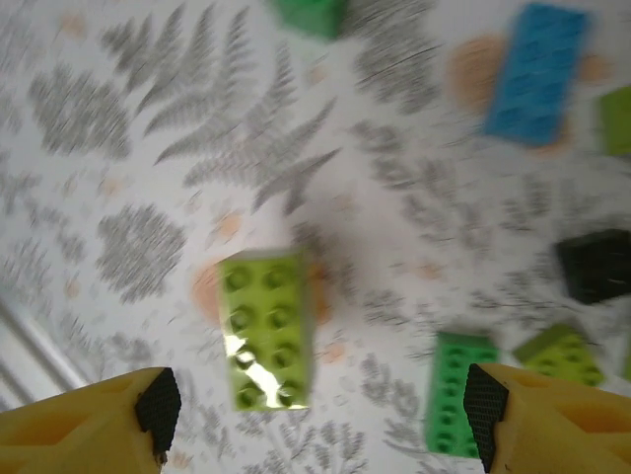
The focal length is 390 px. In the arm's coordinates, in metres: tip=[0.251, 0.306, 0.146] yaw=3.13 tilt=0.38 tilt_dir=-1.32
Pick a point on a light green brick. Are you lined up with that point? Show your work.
Light green brick: at (264, 327)
Going straight down, the gripper lands at: (343, 280)
Gap right in the image ≈ -0.029 m
Gap up in the image ≈ -0.004 m
Image right, in the arm's axes = (cos(yaw), sin(yaw)) = (cos(3.13), sin(3.13)) = (-1.000, 0.012)
Image up, in the arm's axes = (-sin(yaw), cos(yaw)) = (-0.012, -1.000)
Move = gap right × image right + gap up × image up = -0.029 × (-1.000, 0.012) + (-0.004) × (-0.012, -1.000) = (0.029, 0.004) m
New position = tip + move = (0.251, 0.306) + (0.029, 0.004) = (0.280, 0.310) m
Distance to move = √(0.029² + 0.004²) = 0.029 m
Lined up (within 0.02 m)? 0.029 ≥ 0.02, so no
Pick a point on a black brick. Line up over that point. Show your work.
Black brick: at (595, 264)
Going straight down, the gripper lands at: (343, 280)
Gap right in the image ≈ 0.128 m
Gap up in the image ≈ 0.012 m
Image right, in the arm's axes = (cos(yaw), sin(yaw)) = (cos(3.13), sin(3.13)) = (-1.000, 0.012)
Image up, in the arm's axes = (-sin(yaw), cos(yaw)) = (-0.012, -1.000)
Move = gap right × image right + gap up × image up = 0.128 × (-1.000, 0.012) + 0.012 × (-0.012, -1.000) = (-0.128, -0.010) m
New position = tip + move = (0.251, 0.306) + (-0.128, -0.010) = (0.123, 0.296) m
Distance to move = √((-0.128)² + (-0.010)²) = 0.128 m
Lined up to begin with (within 0.02 m)? 0.128 ≥ 0.02, so no
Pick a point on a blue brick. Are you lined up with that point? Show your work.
Blue brick: at (537, 71)
Going straight down, the gripper lands at: (343, 280)
Gap right in the image ≈ 0.097 m
Gap up in the image ≈ 0.107 m
Image right, in the arm's axes = (cos(yaw), sin(yaw)) = (cos(3.13), sin(3.13)) = (-1.000, 0.012)
Image up, in the arm's axes = (-sin(yaw), cos(yaw)) = (-0.012, -1.000)
Move = gap right × image right + gap up × image up = 0.097 × (-1.000, 0.012) + 0.107 × (-0.012, -1.000) = (-0.098, -0.106) m
New position = tip + move = (0.251, 0.306) + (-0.098, -0.106) = (0.153, 0.200) m
Distance to move = √((-0.098)² + (-0.106)²) = 0.144 m
Lined up (within 0.02 m)? 0.144 ≥ 0.02, so no
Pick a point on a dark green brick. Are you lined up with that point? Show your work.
Dark green brick: at (454, 393)
Going straight down, the gripper lands at: (343, 280)
Gap right in the image ≈ 0.059 m
Gap up in the image ≈ -0.058 m
Image right, in the arm's axes = (cos(yaw), sin(yaw)) = (cos(3.13), sin(3.13)) = (-1.000, 0.012)
Image up, in the arm's axes = (-sin(yaw), cos(yaw)) = (-0.012, -1.000)
Move = gap right × image right + gap up × image up = 0.059 × (-1.000, 0.012) + (-0.058) × (-0.012, -1.000) = (-0.058, 0.059) m
New position = tip + move = (0.251, 0.306) + (-0.058, 0.059) = (0.193, 0.365) m
Distance to move = √((-0.058)² + 0.059²) = 0.083 m
Lined up (within 0.02 m)? 0.083 ≥ 0.02, so no
